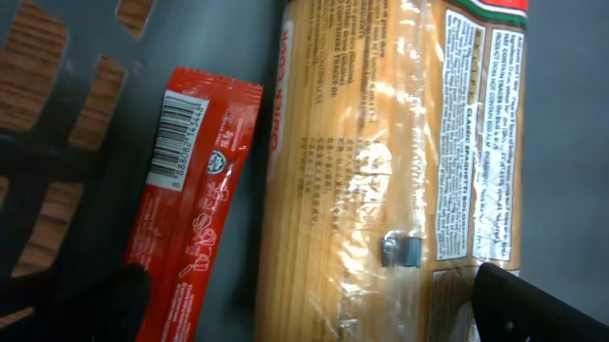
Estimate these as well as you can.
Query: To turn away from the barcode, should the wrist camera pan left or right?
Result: right
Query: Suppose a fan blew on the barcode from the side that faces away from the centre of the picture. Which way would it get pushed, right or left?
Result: right
